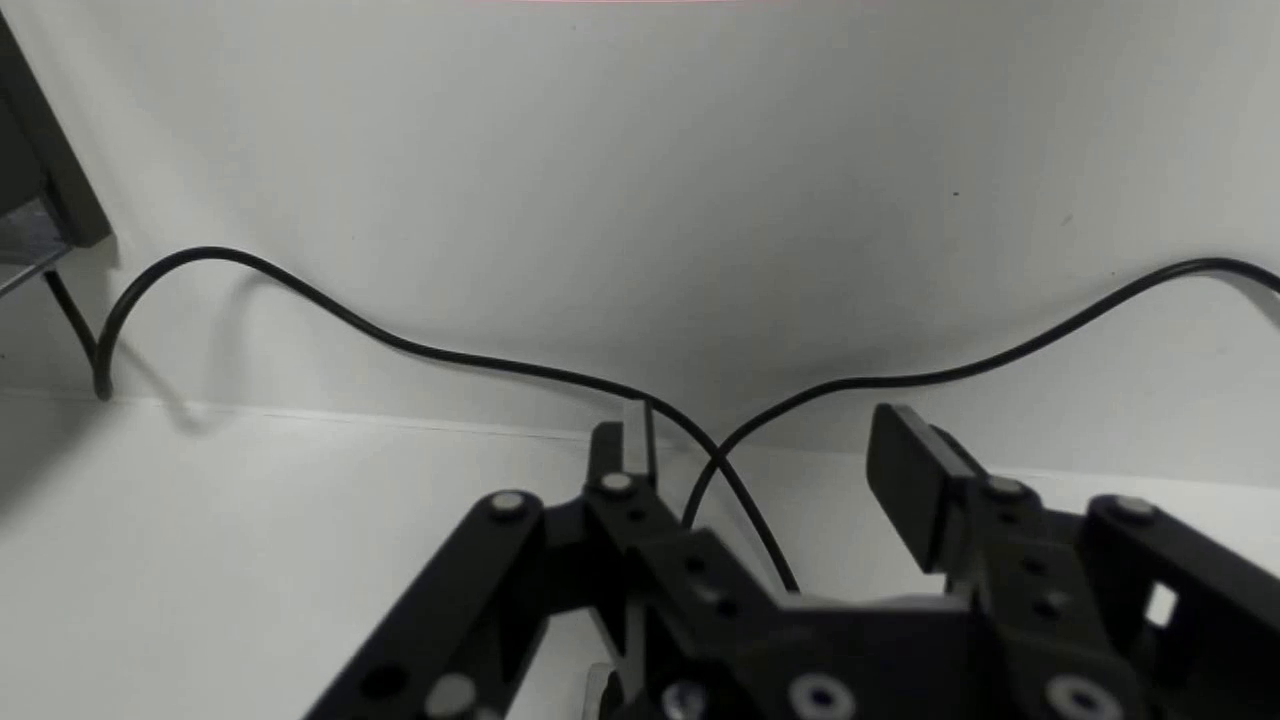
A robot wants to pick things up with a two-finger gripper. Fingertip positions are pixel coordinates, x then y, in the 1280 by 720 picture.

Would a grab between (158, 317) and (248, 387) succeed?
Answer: No

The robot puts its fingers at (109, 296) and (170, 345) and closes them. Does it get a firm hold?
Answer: Yes

